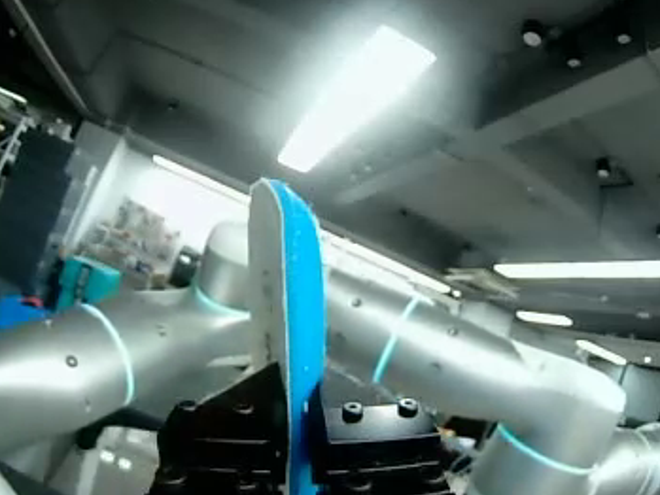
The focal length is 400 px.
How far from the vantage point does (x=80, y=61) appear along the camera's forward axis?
374.5 cm

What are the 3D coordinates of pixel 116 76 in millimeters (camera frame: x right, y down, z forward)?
(-3129, -2519, 4890)

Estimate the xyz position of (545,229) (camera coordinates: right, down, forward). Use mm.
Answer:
(2805, -206, 4655)

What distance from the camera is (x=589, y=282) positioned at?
4888mm

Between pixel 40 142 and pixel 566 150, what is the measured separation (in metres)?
4.04

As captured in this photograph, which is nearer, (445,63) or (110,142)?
(445,63)

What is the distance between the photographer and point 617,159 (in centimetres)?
294.7

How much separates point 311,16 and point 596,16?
6.697 ft

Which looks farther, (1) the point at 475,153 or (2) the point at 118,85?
(2) the point at 118,85

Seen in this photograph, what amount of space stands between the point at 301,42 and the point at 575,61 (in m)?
2.02

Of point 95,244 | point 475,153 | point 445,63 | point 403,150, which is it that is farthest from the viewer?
point 95,244

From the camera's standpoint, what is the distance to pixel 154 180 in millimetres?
6182

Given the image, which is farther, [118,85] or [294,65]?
[118,85]

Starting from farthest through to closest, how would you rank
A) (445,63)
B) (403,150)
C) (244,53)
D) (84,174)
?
(403,150) → (244,53) → (445,63) → (84,174)

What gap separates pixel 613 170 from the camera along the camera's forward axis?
10.263ft

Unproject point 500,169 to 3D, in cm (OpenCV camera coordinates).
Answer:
(172.7, -77.2, 372.6)

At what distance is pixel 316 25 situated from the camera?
2684 millimetres

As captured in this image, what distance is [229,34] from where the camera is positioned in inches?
136.82

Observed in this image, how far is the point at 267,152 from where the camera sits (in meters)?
6.33

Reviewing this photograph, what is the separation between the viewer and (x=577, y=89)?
1.98m

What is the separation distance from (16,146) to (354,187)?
4.36 metres

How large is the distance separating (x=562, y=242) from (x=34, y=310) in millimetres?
5491

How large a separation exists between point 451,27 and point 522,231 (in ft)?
11.10
